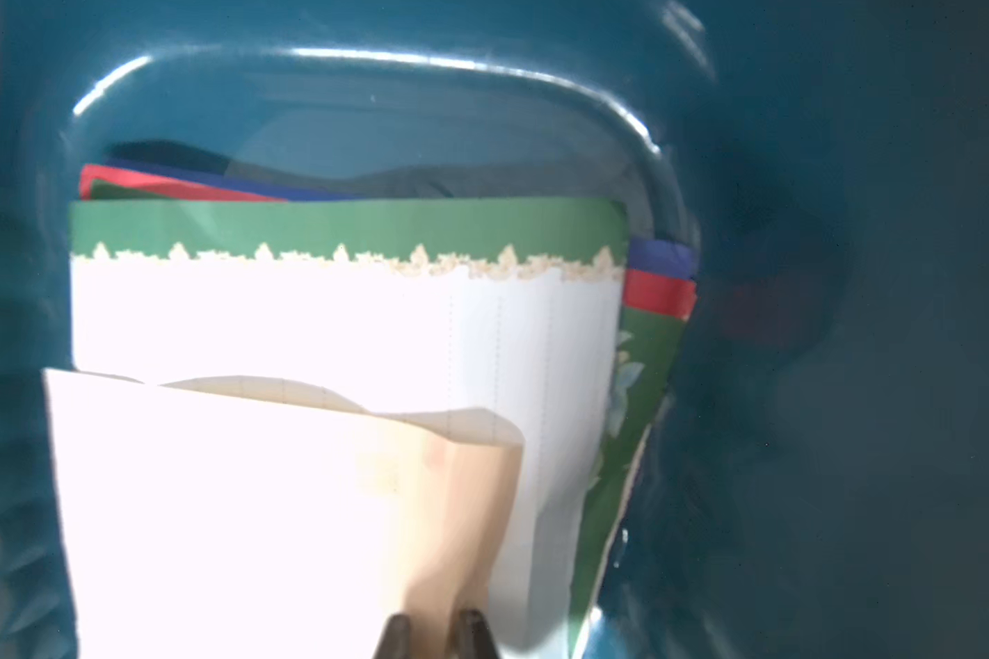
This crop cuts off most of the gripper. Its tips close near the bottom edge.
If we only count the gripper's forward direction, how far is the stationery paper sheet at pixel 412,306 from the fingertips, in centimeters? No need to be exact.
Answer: 2cm
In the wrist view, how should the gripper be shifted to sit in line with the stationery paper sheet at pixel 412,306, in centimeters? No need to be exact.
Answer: 1cm to the left, 6cm up
